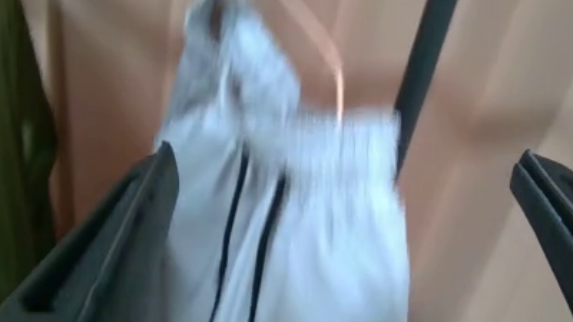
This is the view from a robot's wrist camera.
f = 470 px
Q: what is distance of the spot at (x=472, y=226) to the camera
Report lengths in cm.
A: 60.6 cm
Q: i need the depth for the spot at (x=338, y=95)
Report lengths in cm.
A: 52.7 cm
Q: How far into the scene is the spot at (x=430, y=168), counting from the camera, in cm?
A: 56.7 cm
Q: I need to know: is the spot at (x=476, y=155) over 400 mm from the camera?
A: yes
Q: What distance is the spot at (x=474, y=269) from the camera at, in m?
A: 0.641 m
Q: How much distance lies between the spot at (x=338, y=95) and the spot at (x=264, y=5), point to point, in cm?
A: 12.5 cm
